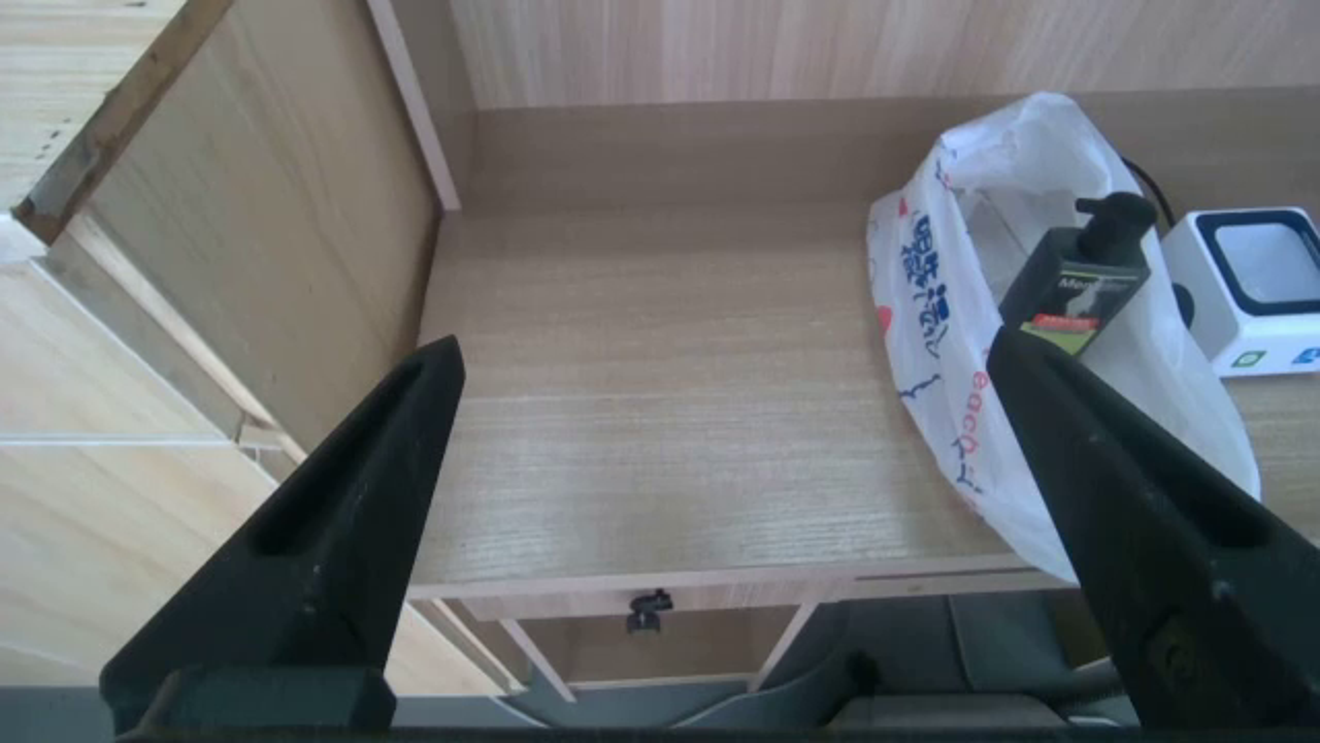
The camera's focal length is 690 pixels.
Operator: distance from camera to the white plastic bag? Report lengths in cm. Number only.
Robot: 45.0
